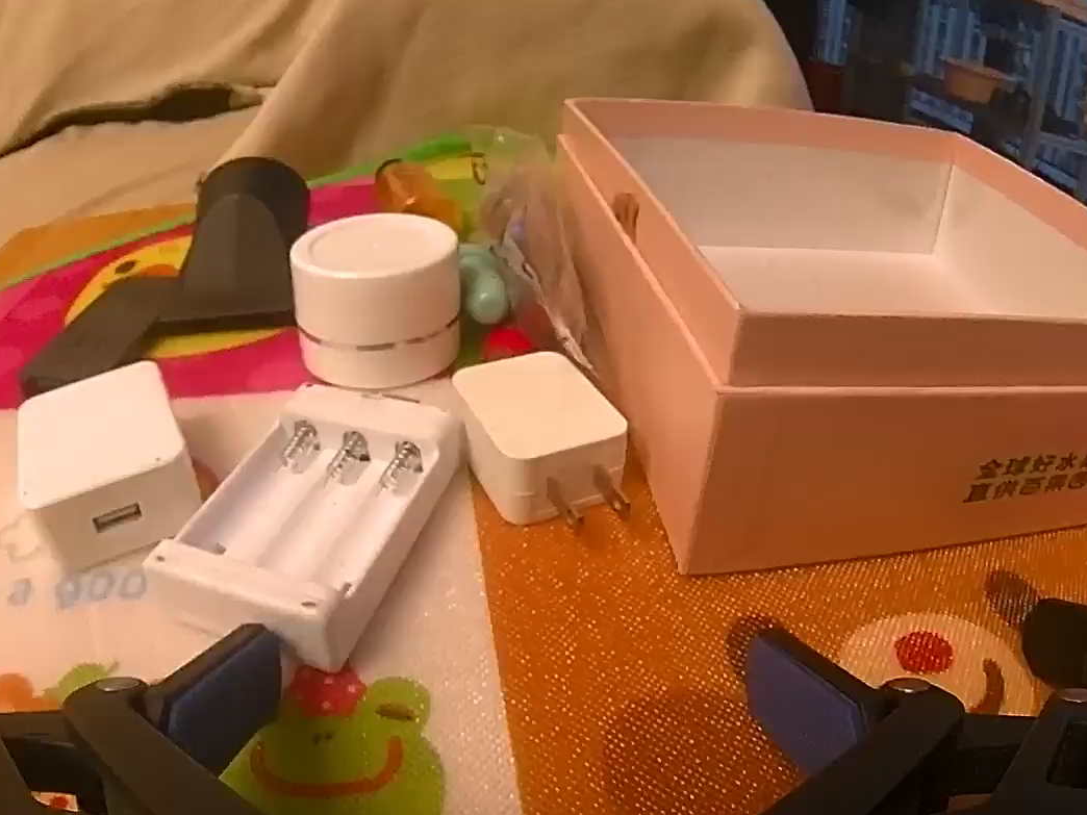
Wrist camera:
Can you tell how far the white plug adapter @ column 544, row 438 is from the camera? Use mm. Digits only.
181

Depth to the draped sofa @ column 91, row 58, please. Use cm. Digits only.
81

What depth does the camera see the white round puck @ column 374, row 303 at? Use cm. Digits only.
22

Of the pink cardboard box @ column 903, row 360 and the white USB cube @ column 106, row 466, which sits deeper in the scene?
white USB cube

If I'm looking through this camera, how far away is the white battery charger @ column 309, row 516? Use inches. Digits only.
7

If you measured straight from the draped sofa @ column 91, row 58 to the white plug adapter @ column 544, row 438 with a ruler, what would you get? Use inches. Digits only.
38

